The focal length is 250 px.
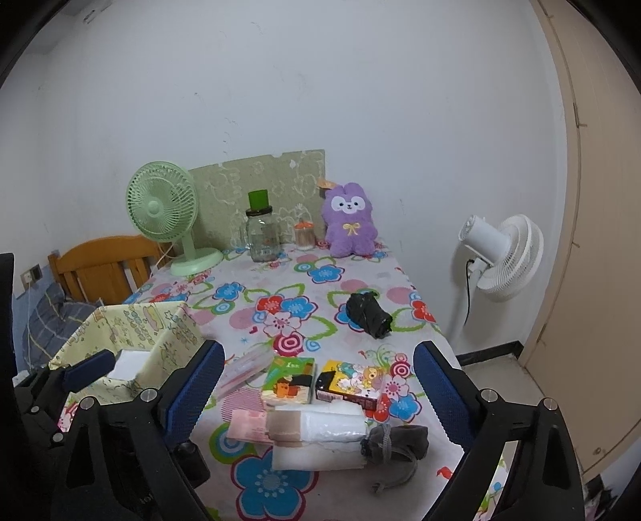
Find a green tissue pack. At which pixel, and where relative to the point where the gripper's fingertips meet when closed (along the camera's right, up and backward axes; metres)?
(289, 380), offset (-0.035, -0.086, -0.137)

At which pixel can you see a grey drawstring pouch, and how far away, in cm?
(396,441), 16.5 cm

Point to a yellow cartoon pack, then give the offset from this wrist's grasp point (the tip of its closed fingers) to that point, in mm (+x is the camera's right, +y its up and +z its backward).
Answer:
(353,384), offset (38, -87, -126)

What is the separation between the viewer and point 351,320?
0.40 meters

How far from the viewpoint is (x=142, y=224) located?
515 mm

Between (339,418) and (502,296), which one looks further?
(502,296)

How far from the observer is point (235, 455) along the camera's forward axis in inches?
7.74

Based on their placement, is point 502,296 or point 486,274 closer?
point 502,296

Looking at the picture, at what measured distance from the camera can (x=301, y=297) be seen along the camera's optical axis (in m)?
0.48

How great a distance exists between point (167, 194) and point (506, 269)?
35.83 inches

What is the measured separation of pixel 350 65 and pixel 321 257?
1.955 feet

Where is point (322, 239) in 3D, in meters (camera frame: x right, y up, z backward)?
(0.013, 0.110, -0.777)

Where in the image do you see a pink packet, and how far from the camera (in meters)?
[250, 429], 0.220 meters

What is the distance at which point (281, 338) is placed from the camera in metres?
0.37

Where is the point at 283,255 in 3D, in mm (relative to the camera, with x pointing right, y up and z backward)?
(-98, 55, -689)

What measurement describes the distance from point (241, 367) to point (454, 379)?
27.1 centimetres

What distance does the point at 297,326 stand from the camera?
0.40 m

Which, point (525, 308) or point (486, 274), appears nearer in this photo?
point (486, 274)

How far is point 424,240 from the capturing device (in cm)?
77.7

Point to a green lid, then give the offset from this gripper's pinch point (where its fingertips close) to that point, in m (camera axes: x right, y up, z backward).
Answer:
(258, 200), offset (-0.154, 0.226, -0.469)

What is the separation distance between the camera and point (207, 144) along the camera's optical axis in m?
0.64

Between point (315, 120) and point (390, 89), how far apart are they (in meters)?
0.26
